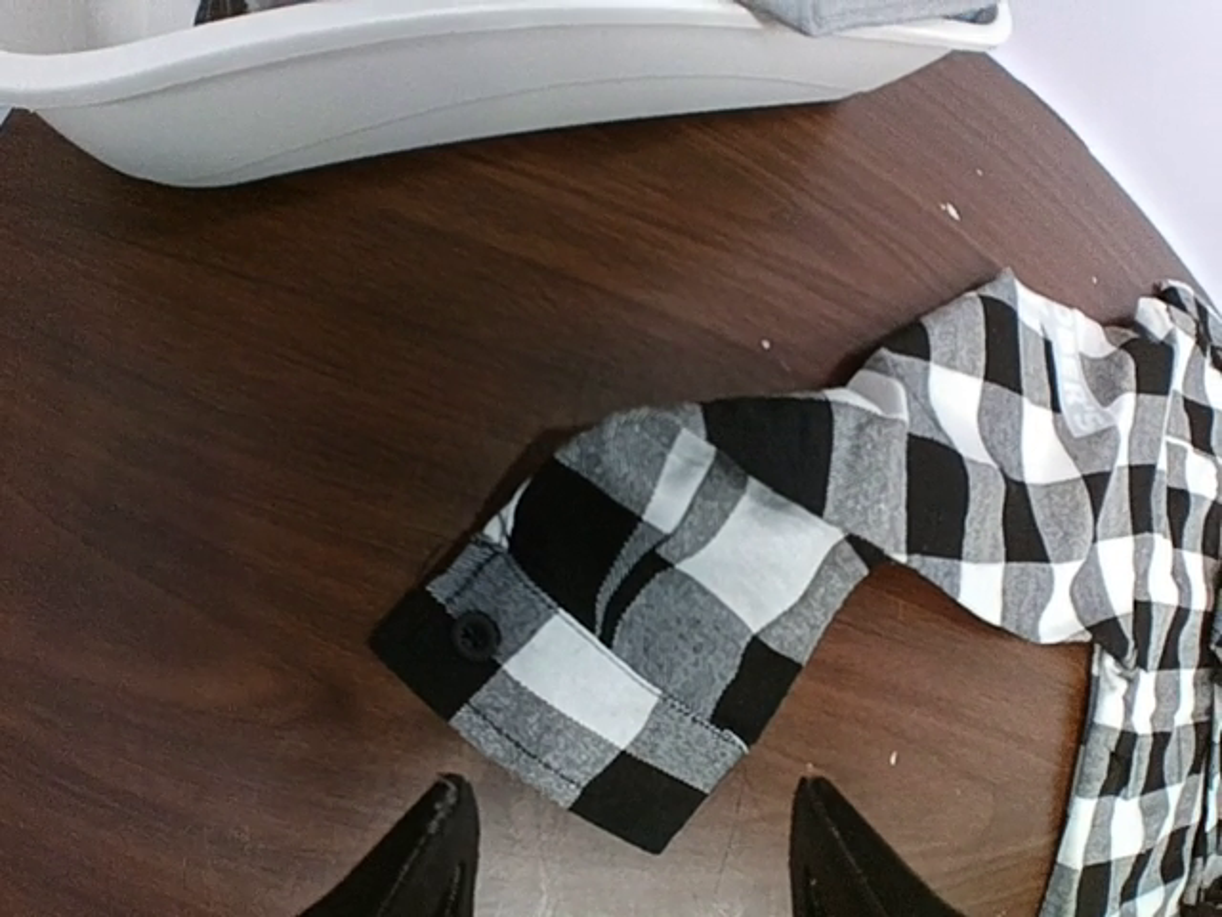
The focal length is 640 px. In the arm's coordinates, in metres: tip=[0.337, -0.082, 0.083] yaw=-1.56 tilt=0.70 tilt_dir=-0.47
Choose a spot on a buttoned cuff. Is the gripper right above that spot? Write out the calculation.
Buttoned cuff: at (575, 669)
Where the gripper would land: (537, 731)
Error right in the picture ≈ 0.010 m
Error up in the picture ≈ 0.016 m
Picture right, in the arm's axes = (cos(yaw), sin(yaw)) = (cos(-1.56), sin(-1.56)) = (0.011, -1.000)
Picture up, in the arm's axes = (-sin(yaw), cos(yaw)) = (1.000, 0.011)
Move = error right × picture right + error up × picture up = 0.010 × (0.011, -1.000) + 0.016 × (1.000, 0.011) = (0.016, -0.010) m
Goal = tip + move = (0.337, -0.082) + (0.016, -0.010) = (0.353, -0.092) m
Distance to move = √(0.016² + (-0.010)²) = 0.019 m
Lined up (within 0.02 m)? 0.019 < 0.02, so yes
